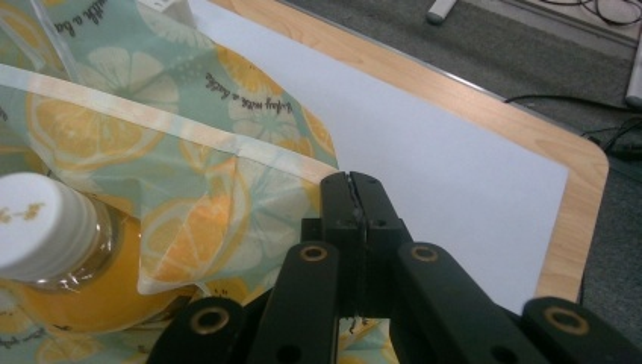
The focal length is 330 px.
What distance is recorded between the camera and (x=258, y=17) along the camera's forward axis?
1.281 ft

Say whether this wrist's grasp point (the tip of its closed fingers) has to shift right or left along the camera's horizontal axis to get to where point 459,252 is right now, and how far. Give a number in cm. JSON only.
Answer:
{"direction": "right", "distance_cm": 10.2}

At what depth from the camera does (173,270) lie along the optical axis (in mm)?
94

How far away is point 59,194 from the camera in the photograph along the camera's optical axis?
0.315 feet

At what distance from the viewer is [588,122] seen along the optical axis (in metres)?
1.11

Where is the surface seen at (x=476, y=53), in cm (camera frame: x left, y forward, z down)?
(-57.8, 121.5, -47.3)

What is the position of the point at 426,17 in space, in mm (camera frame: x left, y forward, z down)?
(-410, 1271, -636)

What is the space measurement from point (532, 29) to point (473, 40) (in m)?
0.26

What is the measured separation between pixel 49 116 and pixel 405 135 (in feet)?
0.87

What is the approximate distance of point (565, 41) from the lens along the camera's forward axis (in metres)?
1.26

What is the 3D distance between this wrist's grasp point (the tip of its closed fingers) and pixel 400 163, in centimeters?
19.4

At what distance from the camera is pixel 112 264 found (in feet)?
0.35

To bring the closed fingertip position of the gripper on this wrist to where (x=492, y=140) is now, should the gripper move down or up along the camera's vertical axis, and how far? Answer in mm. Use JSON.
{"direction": "up", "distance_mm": 45}

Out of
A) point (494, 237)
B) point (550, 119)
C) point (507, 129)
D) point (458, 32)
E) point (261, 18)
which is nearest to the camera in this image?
point (494, 237)

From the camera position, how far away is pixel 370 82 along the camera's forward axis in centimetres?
33.2

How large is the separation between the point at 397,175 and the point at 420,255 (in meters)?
0.22

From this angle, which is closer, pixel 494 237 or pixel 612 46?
pixel 494 237

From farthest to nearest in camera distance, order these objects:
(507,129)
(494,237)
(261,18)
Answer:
(261,18) > (507,129) > (494,237)

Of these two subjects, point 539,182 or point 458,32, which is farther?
point 458,32

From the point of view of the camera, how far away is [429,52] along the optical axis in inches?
47.61

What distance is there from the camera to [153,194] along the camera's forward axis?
0.10 m

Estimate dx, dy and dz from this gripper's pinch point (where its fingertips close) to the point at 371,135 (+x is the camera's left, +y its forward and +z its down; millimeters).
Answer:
(-39, 194, -49)

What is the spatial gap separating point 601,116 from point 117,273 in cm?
146.9

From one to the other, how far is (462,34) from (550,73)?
34.5 cm

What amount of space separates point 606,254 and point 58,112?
1.19m

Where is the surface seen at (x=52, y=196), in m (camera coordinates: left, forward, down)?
(0.078, 0.095, 0.004)

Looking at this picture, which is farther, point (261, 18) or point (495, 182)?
point (261, 18)
